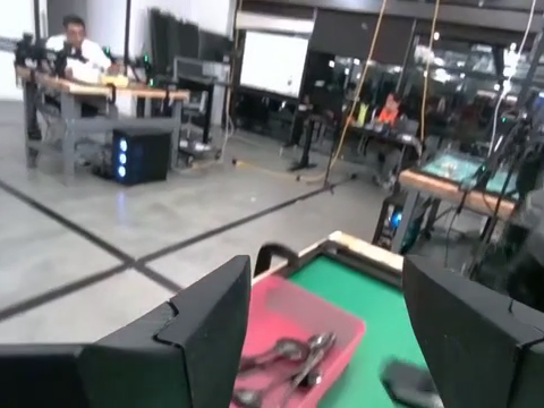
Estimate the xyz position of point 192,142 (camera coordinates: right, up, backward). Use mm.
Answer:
(-877, 683, -4121)

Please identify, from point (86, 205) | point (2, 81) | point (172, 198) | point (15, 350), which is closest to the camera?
point (15, 350)

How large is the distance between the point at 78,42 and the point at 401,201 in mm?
2827

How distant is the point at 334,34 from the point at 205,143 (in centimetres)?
219.7

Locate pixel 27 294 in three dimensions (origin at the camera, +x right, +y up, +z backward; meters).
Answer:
(-1.132, -0.419, -1.752)

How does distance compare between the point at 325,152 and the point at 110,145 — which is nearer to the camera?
the point at 110,145

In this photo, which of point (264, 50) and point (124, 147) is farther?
point (264, 50)

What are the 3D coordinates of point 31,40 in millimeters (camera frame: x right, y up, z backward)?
(-1907, 1300, -3009)

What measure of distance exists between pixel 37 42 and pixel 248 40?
2932 millimetres

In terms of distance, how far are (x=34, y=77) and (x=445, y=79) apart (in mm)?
4106

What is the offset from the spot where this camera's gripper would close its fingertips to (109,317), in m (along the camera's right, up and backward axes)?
(-0.747, -0.493, -1.575)

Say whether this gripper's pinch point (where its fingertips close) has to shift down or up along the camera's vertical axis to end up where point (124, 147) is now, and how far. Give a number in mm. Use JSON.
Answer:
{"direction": "up", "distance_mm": 481}

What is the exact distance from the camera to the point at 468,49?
13.337 ft

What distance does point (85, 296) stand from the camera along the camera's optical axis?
180.2 centimetres

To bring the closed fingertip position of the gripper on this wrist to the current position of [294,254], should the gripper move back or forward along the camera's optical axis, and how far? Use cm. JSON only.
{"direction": "forward", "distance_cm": 67.1}

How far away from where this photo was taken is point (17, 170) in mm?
3091

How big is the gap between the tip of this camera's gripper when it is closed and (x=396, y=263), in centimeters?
81.8

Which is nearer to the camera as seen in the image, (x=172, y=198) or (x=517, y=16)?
(x=172, y=198)

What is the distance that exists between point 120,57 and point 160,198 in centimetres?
151.9

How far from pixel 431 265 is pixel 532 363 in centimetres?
4.0

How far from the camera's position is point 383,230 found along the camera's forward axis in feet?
8.845

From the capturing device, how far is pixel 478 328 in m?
0.067

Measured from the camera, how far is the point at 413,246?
261.7cm

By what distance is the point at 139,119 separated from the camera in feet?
11.038

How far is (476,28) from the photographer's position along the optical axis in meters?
3.986

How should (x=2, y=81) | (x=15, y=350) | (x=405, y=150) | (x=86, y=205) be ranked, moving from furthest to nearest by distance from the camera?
(x=2, y=81) > (x=405, y=150) > (x=86, y=205) > (x=15, y=350)

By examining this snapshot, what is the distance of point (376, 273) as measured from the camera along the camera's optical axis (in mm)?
805
